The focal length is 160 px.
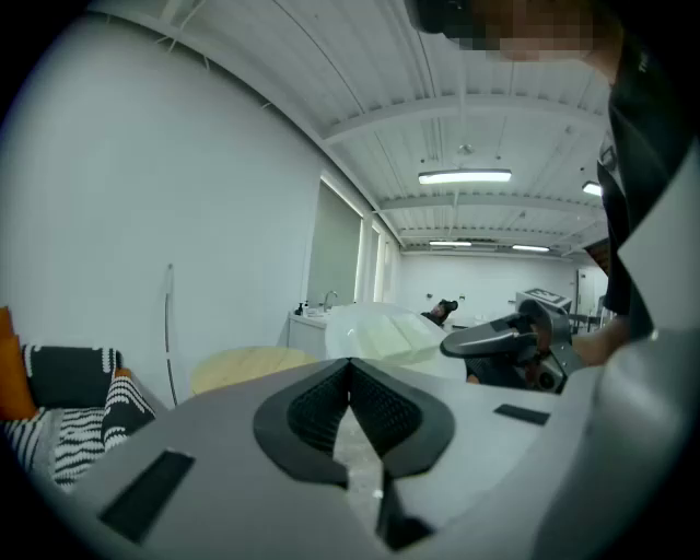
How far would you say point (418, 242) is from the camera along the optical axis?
4.598 meters

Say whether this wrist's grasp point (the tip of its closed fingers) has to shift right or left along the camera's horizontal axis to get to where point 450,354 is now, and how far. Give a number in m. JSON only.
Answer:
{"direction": "right", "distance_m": 0.091}

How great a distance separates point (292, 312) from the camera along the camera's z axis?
4.980 feet

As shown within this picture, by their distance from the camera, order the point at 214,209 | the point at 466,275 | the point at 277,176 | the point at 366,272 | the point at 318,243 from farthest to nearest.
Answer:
1. the point at 466,275
2. the point at 366,272
3. the point at 318,243
4. the point at 277,176
5. the point at 214,209

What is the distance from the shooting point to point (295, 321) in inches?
57.13

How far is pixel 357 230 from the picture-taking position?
2973 mm

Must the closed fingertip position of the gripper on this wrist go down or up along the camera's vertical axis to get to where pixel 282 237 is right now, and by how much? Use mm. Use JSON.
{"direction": "up", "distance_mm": 421}

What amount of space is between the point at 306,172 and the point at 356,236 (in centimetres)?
153.0

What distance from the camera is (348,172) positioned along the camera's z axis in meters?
2.000

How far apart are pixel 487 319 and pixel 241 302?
5.518 metres

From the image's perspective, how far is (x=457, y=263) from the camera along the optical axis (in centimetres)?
433.1

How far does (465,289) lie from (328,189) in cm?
443.5

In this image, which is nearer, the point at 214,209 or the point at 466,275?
the point at 214,209

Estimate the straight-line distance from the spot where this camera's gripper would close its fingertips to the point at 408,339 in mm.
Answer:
69

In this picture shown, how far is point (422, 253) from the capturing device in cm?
470.0

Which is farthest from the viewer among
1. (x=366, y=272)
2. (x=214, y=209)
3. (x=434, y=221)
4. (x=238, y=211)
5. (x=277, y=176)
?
(x=434, y=221)

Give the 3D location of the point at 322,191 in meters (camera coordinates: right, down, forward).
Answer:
(-0.365, -1.154, 2.023)

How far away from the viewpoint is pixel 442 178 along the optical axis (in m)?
1.677

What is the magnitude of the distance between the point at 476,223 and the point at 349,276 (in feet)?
11.110

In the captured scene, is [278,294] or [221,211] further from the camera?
[278,294]

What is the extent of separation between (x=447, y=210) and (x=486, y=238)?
194.4 centimetres

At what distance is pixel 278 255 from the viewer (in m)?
1.364

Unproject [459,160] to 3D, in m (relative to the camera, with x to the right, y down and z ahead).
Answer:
(1.348, -1.460, 1.546)

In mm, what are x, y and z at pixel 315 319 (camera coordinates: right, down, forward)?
(-296, 354, 1391)

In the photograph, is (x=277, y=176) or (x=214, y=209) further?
(x=277, y=176)

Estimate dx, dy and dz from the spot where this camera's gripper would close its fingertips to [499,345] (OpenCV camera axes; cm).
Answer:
(13.0, 0.8, 0.6)

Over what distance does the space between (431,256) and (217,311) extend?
5089 millimetres
